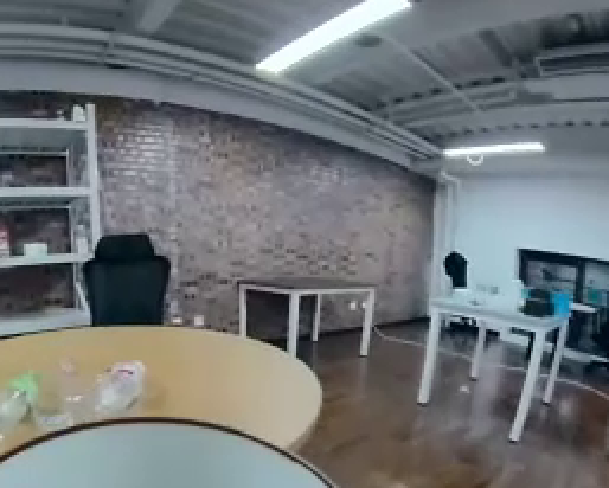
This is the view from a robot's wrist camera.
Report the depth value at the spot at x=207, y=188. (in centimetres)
Roughly 339.4 centimetres from the viewpoint.
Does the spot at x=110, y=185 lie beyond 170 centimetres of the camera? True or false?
true
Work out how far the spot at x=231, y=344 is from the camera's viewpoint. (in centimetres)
Maybe 96.4 centimetres.
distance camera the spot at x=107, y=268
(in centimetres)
The depth is 181.5 centimetres.
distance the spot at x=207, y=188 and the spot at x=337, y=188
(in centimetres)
About 184.6 centimetres apart.
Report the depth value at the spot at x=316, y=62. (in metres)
Roughly 3.567 metres.
